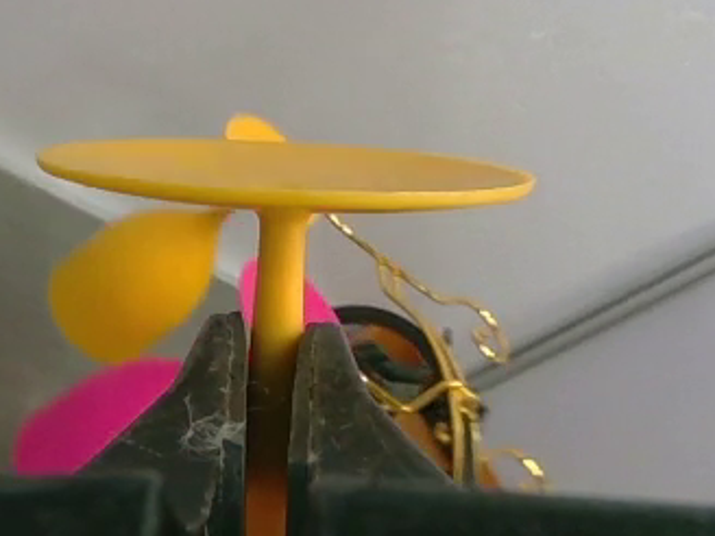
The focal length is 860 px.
1. Judging from the image, how far is the surface at column 293, row 90 from the surface at column 301, row 362?
(A) 31.1 cm (B) 7.9 cm (C) 61.9 cm (D) 15.6 cm
C
2. Looking at this photo, what's the depth of the surface at column 467, row 232?
(A) 91.5 cm (B) 43.8 cm (C) 10.1 cm (D) 21.0 cm
A
3. Report the depth value at the surface at column 140, row 157.
(A) 12.3 cm (B) 5.7 cm
A
4. Camera-wise, the surface at column 552, row 151 or the surface at column 376, row 33, which is closer?
(A) the surface at column 552, row 151 (B) the surface at column 376, row 33
B
5. quick q: the surface at column 661, row 29 farther from cam than the surface at column 301, row 362?
(A) Yes (B) No
A
6. Quick sanity check: the surface at column 293, row 90 more than 32 cm out from the camera?
(A) Yes (B) No
A
7. What is the direct line distance between the surface at column 661, row 29 and the surface at column 140, row 157?
(A) 12.7 cm (B) 70.8 cm (C) 39.9 cm (D) 22.5 cm
B
8. In the actual world, the surface at column 467, row 232 is how far from the surface at column 552, row 151?
(A) 19.1 cm (B) 28.6 cm (C) 12.8 cm (D) 8.6 cm
C
